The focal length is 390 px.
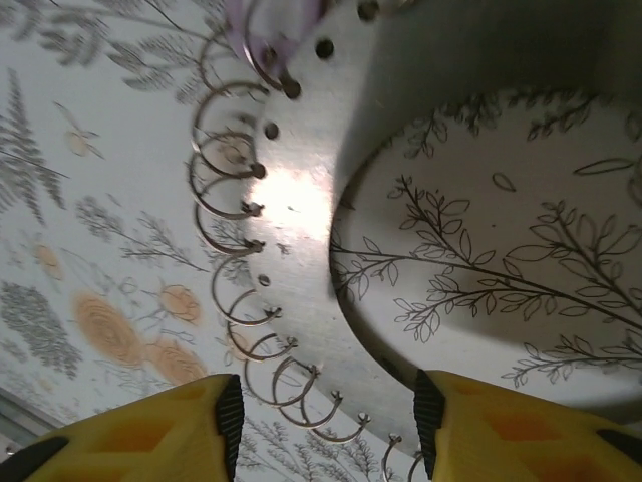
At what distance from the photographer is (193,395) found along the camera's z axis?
0.261 feet

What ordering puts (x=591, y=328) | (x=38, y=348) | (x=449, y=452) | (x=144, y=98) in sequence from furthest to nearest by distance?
(x=38, y=348) → (x=144, y=98) → (x=591, y=328) → (x=449, y=452)

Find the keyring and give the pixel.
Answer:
(258, 210)

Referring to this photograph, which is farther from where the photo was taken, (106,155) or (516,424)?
(106,155)

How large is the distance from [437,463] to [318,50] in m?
0.091

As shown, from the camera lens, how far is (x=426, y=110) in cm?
8.4

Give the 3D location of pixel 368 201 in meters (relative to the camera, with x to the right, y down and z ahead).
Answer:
(0.011, -0.010, 0.098)

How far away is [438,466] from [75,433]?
6.7 centimetres

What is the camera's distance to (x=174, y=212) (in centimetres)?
12.7

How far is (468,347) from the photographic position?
10.6 centimetres

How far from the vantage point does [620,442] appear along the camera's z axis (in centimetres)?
6.0

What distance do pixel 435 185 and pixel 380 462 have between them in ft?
0.353

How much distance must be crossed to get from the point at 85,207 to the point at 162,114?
0.058 metres

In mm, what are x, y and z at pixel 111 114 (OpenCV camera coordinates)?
(-65, -39, 119)

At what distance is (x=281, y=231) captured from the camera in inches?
4.46

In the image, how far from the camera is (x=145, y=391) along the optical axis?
189 mm

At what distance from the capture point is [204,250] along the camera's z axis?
0.425ft

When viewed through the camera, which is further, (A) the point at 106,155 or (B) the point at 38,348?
(B) the point at 38,348
